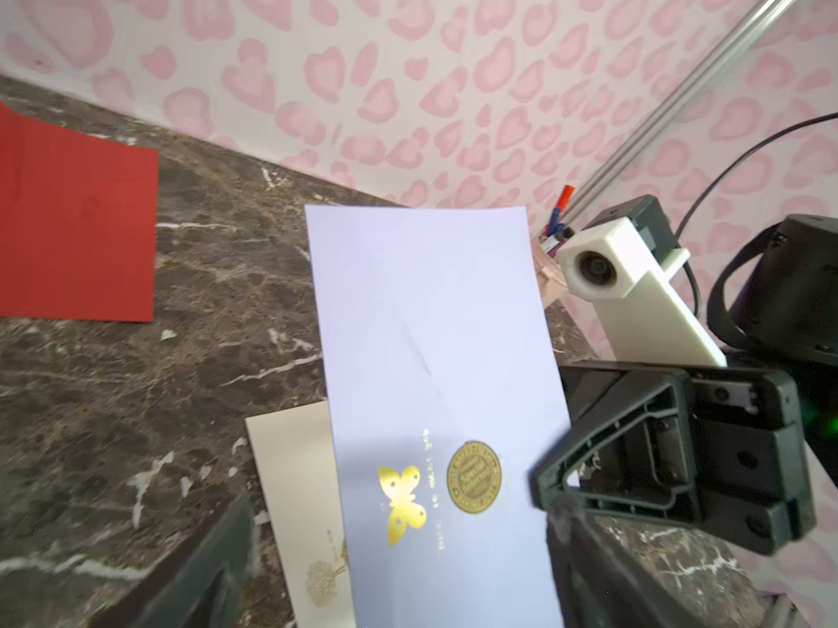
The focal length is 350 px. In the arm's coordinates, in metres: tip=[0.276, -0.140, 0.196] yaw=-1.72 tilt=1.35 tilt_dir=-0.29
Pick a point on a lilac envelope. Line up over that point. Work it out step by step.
Lilac envelope: pixel (439, 360)
Going straight down, the gripper lands at: (223, 626)
Gap right in the image ~ 0.020 m
Gap up in the image ~ 0.059 m
Image right, in the arm's axes = (cos(yaw), sin(yaw)) = (cos(-1.72), sin(-1.72)) = (-0.149, -0.989)
Image up, in the arm's axes = (-sin(yaw), cos(yaw)) = (0.989, -0.149)
Move = gap right * image right + gap up * image up = 0.020 * (-0.149, -0.989) + 0.059 * (0.989, -0.149) = (0.055, -0.029) m
Goal = tip + move = (0.276, -0.140) + (0.055, -0.029) = (0.331, -0.169) m
Distance to move = sqrt(0.055**2 + (-0.029)**2) = 0.062 m
Lined up already (within 0.02 m)? 0.062 >= 0.02, so no
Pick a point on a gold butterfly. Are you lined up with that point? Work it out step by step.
Gold butterfly: pixel (408, 513)
Going straight down, the gripper lands at: (223, 626)
Gap right in the image ~ 0.023 m
Gap up in the image ~ 0.014 m
Image right, in the arm's axes = (cos(yaw), sin(yaw)) = (cos(-1.72), sin(-1.72)) = (-0.149, -0.989)
Image up, in the arm's axes = (-sin(yaw), cos(yaw)) = (0.989, -0.149)
Move = gap right * image right + gap up * image up = 0.023 * (-0.149, -0.989) + 0.014 * (0.989, -0.149) = (0.010, -0.025) m
Goal = tip + move = (0.276, -0.140) + (0.010, -0.025) = (0.286, -0.165) m
Distance to move = sqrt(0.010**2 + (-0.025)**2) = 0.027 m
Lined up (within 0.02 m)? 0.027 >= 0.02, so no
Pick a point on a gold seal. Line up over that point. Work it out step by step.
Gold seal: pixel (474, 467)
Going straight down, the gripper lands at: (223, 626)
Gap right in the image ~ 0.046 m
Gap up in the image ~ 0.029 m
Image right, in the arm's axes = (cos(yaw), sin(yaw)) = (cos(-1.72), sin(-1.72)) = (-0.149, -0.989)
Image up, in the arm's axes = (-sin(yaw), cos(yaw)) = (0.989, -0.149)
Move = gap right * image right + gap up * image up = 0.046 * (-0.149, -0.989) + 0.029 * (0.989, -0.149) = (0.022, -0.050) m
Goal = tip + move = (0.276, -0.140) + (0.022, -0.050) = (0.298, -0.190) m
Distance to move = sqrt(0.022**2 + (-0.050)**2) = 0.055 m
Lined up already (within 0.02 m)? 0.055 >= 0.02, so no
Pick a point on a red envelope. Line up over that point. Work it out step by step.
Red envelope: pixel (31, 199)
Going straight down, the gripper lands at: (223, 626)
Gap right in the image ~ -0.234 m
Gap up in the image ~ 0.228 m
Image right, in the arm's axes = (cos(yaw), sin(yaw)) = (cos(-1.72), sin(-1.72)) = (-0.149, -0.989)
Image up, in the arm's axes = (-sin(yaw), cos(yaw)) = (0.989, -0.149)
Move = gap right * image right + gap up * image up = -0.234 * (-0.149, -0.989) + 0.228 * (0.989, -0.149) = (0.260, 0.197) m
Goal = tip + move = (0.276, -0.140) + (0.260, 0.197) = (0.536, 0.057) m
Distance to move = sqrt(0.260**2 + 0.197**2) = 0.326 m
Lined up already (within 0.02 m)? 0.326 >= 0.02, so no
